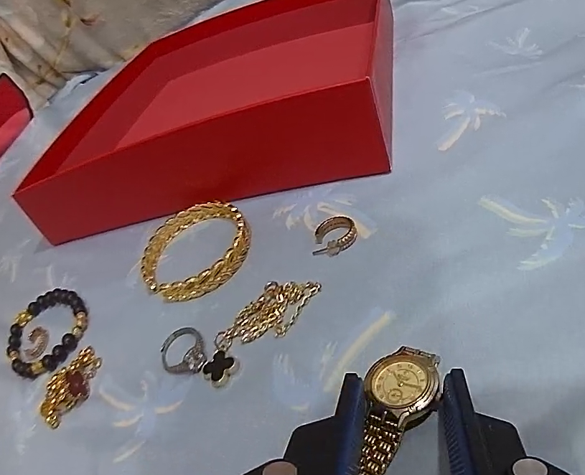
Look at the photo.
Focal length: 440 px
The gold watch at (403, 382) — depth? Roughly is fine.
11cm

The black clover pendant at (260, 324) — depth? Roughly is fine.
17cm

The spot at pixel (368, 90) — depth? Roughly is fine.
18cm

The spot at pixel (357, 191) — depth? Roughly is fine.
20cm

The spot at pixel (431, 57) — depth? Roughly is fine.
28cm

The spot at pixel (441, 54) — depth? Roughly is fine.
28cm

